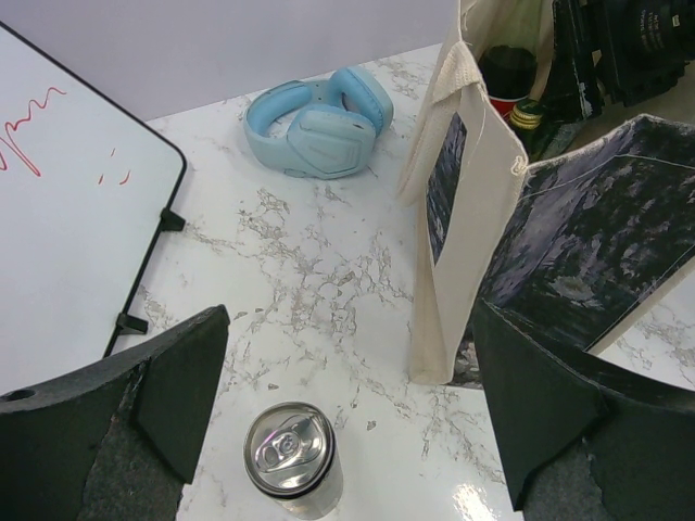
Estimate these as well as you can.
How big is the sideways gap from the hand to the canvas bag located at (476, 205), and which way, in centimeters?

6.9 cm to the right.

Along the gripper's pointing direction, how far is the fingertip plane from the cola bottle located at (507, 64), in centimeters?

32.4 cm forward.

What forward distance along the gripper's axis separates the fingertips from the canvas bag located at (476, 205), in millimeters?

93 mm or so.

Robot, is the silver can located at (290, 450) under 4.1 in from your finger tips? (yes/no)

no

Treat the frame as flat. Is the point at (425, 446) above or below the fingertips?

In the frame, the point at (425, 446) is below the fingertips.

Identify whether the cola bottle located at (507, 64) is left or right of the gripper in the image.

Right, that's it.

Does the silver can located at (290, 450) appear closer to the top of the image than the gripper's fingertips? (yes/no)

No.

